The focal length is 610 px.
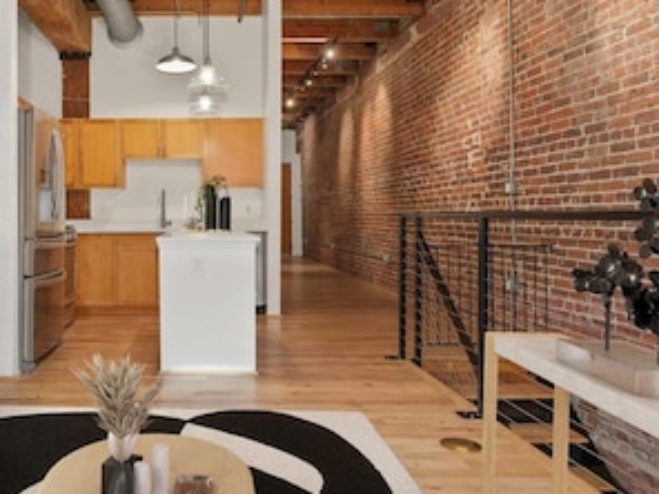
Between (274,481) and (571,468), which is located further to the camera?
(571,468)

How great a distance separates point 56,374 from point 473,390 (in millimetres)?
3007

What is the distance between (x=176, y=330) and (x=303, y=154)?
11.4m

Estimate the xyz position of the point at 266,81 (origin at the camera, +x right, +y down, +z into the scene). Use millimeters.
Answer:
(-769, -1936, 6994)

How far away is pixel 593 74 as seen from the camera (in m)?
4.56

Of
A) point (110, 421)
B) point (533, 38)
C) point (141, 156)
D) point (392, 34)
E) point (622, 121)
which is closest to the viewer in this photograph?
point (110, 421)

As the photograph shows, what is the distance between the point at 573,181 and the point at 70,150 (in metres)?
5.39

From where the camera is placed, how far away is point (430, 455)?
322cm

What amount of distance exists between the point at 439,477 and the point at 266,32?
5442 mm

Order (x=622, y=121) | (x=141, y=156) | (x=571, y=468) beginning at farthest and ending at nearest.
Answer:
(x=141, y=156)
(x=622, y=121)
(x=571, y=468)

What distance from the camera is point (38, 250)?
4181 mm

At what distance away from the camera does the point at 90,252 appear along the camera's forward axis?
704 centimetres

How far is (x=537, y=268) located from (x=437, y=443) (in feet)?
7.15

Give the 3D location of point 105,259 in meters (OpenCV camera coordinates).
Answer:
(-2.75, 0.15, 7.08)

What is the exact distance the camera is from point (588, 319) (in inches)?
178

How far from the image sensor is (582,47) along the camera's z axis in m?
4.67

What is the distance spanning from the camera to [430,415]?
149 inches

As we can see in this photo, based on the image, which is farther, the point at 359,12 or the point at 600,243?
the point at 359,12

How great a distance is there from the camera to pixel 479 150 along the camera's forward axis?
20.2ft

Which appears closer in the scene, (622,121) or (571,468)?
(571,468)

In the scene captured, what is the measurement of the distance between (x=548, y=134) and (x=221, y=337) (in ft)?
9.64

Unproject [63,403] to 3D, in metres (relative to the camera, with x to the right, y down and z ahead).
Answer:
(-1.61, 0.95, 3.49)

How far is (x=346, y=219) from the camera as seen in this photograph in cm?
1122
